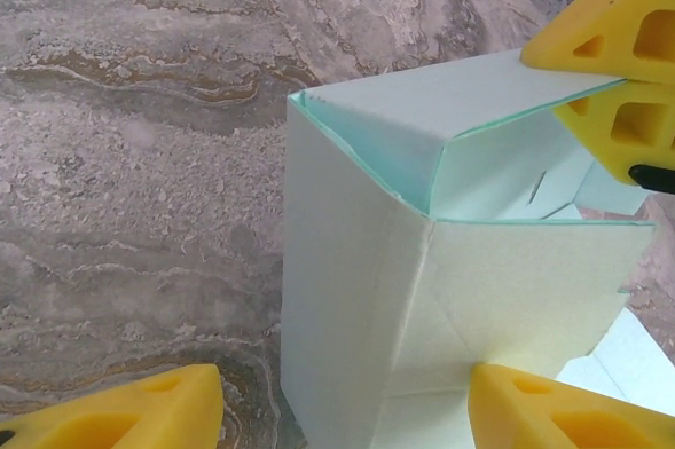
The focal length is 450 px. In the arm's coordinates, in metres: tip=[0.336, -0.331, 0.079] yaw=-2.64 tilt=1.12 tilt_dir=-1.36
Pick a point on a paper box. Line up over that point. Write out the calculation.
Paper box: pixel (356, 323)
Going straight down, the gripper lands at: (345, 389)
Error right in the image ≈ -0.003 m
Error up in the image ≈ 0.011 m
Image right, in the arm's axes = (cos(yaw), sin(yaw)) = (cos(-2.64), sin(-2.64)) = (-0.877, -0.481)
Image up, in the arm's axes = (-sin(yaw), cos(yaw)) = (0.481, -0.877)
Move = error right × image right + error up × image up = -0.003 × (-0.877, -0.481) + 0.011 × (0.481, -0.877) = (0.008, -0.008) m
Goal = tip + move = (0.336, -0.331) + (0.008, -0.008) = (0.344, -0.339) m
Distance to move = √(0.008² + (-0.008)²) = 0.011 m
Lined up already (within 0.02 m)? 0.011 < 0.02, so yes
